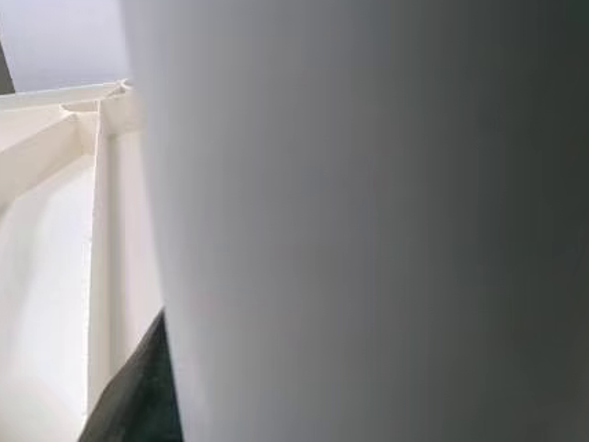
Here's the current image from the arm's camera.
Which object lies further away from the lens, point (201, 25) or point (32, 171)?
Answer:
point (32, 171)
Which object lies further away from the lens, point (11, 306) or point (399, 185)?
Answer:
point (11, 306)
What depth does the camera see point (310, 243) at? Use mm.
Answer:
approximately 49 millimetres
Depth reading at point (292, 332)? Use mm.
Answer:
approximately 53 millimetres
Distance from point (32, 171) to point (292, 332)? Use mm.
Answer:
approximately 339 millimetres
